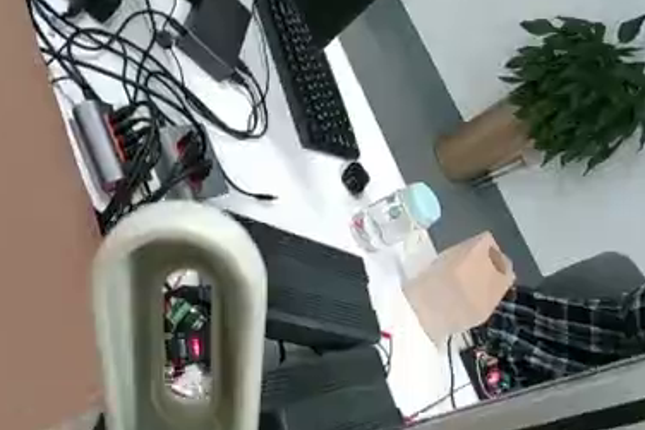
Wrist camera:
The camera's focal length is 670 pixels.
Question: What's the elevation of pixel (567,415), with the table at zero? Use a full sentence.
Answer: Pixel (567,415) is 35.7 centimetres above the table.

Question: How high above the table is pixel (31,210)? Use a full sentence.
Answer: Pixel (31,210) is 0.0 centimetres above the table.

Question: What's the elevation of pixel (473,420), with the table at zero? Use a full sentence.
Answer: Relative to the table, the height of pixel (473,420) is 30.7 centimetres.

